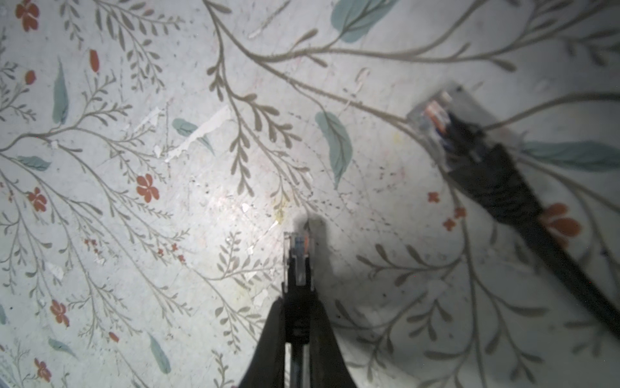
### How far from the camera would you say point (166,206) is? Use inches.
4.3

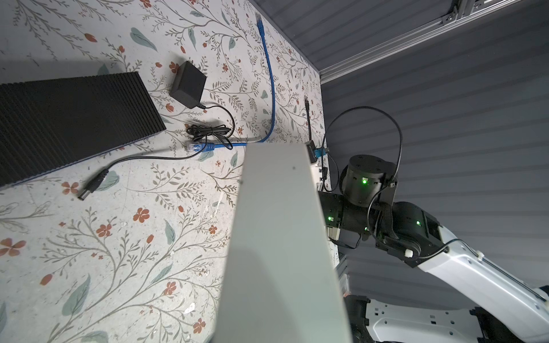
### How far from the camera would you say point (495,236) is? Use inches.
21.9

